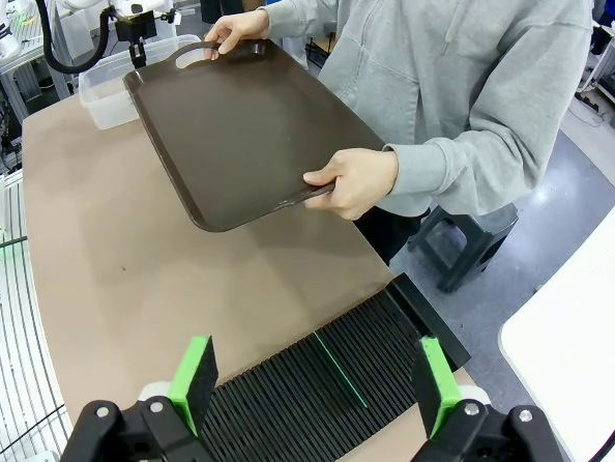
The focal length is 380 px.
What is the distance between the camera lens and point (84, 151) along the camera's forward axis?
737mm

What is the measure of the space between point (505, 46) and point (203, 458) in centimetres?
57.5

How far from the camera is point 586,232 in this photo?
6.179ft

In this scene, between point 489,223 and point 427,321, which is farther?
point 489,223

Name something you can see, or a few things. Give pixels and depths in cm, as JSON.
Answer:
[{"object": "rack", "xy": [277, 399], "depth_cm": 49.0}]

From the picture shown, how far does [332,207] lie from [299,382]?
255mm

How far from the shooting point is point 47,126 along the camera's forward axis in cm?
77.4

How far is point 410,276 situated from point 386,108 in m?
1.16

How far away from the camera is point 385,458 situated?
45.9 cm

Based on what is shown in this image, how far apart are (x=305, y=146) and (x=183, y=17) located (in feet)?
10.00

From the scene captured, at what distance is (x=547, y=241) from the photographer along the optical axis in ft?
5.93

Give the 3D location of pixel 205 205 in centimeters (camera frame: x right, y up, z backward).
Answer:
(-12.7, 3.2, -45.0)

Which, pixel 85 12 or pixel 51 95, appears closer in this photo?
pixel 51 95

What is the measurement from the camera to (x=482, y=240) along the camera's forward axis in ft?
4.34

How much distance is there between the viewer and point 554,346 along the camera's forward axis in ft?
1.91

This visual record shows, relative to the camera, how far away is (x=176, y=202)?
26.82 inches

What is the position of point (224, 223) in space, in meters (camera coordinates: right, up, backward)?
(-0.100, 0.010, -0.436)

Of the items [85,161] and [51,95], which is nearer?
[85,161]
